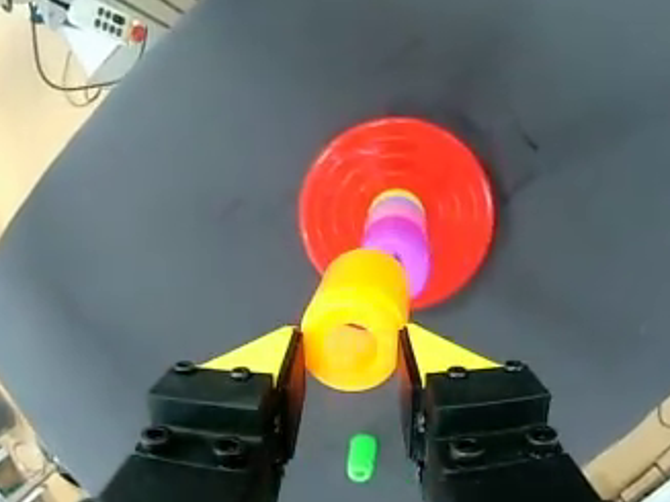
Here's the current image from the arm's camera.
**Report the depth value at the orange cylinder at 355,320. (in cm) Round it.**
11 centimetres

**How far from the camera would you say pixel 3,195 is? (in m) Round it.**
1.48 metres

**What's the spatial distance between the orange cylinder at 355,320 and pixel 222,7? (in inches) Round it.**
15 inches

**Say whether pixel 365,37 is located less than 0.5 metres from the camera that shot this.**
Yes

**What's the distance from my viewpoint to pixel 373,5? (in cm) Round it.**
35 centimetres

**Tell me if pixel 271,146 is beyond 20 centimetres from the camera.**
Yes

